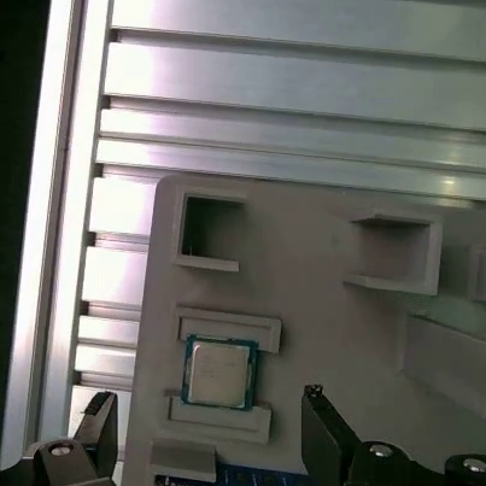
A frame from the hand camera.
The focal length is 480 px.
Distance (the small square silvery cpu at column 221, row 364, the grey block at column 218, row 325): 2 cm
the small square silvery cpu width across: 4 cm
depth to the grey block at column 218, row 325: 25 cm
